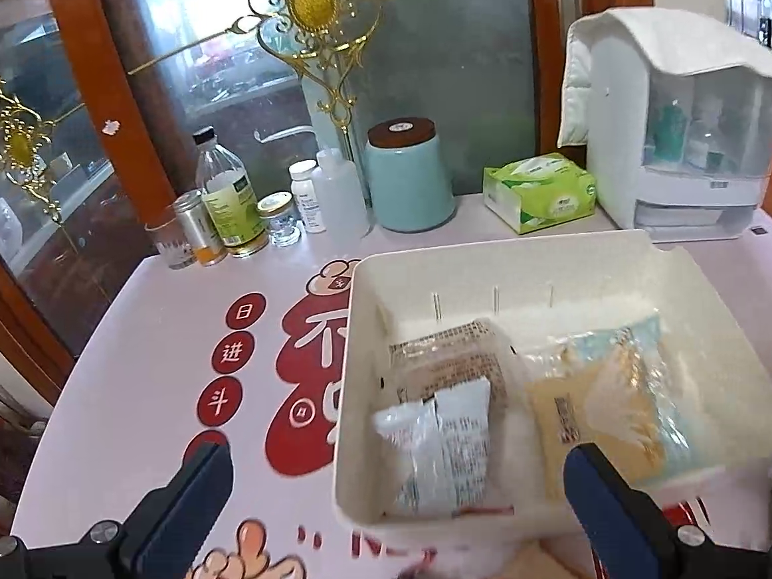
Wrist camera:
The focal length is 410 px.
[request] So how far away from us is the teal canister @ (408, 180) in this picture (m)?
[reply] About 0.467 m.
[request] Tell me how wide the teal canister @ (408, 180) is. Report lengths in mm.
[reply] About 96 mm.
